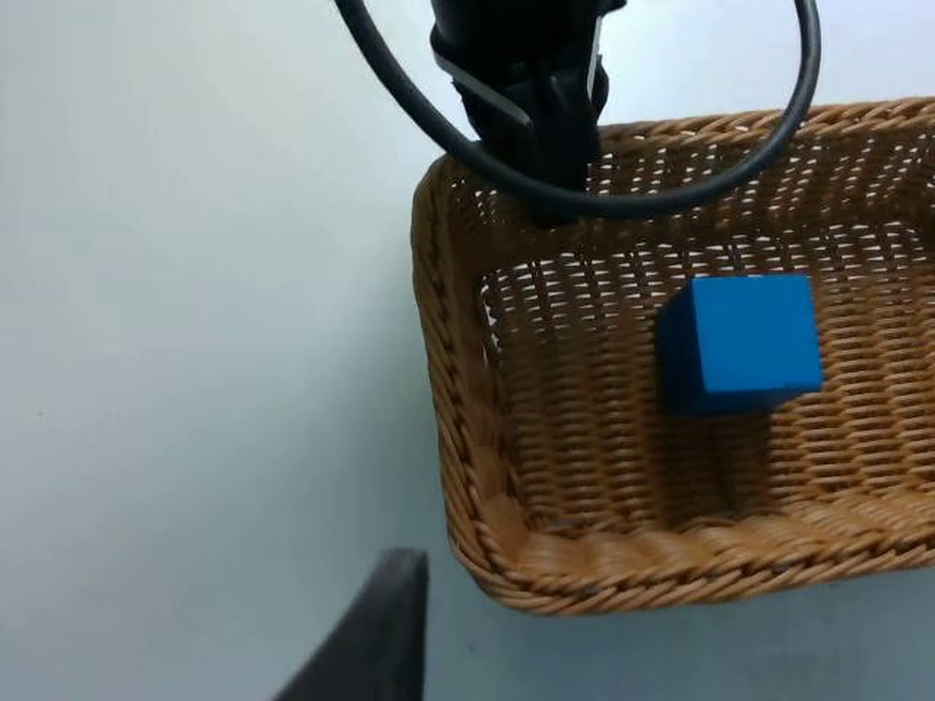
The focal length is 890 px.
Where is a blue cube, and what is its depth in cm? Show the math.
Location: (738, 345)
Edges: (658, 352), (817, 333)
Size in the image = √((817 − 658)² + (352 − 333)²) = 160 px
Real size ≈ 7.3 cm
Distance = focal length × real size ÷ size in the image = 890 × 7.3 ÷ 160 = 40.6 cm
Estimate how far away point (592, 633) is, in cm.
41.1
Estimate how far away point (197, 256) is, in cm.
45.5
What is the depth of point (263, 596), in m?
0.41
